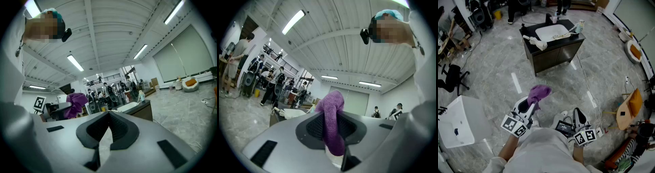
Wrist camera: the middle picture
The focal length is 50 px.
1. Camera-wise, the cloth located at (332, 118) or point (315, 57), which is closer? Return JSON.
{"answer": "cloth located at (332, 118)"}
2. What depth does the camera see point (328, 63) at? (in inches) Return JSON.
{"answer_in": 99.6}
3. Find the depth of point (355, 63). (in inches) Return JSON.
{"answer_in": 76.3}
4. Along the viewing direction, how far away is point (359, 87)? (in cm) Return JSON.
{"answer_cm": 393.6}
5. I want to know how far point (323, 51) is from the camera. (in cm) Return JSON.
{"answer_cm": 188.8}
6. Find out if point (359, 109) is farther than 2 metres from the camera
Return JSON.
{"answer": true}
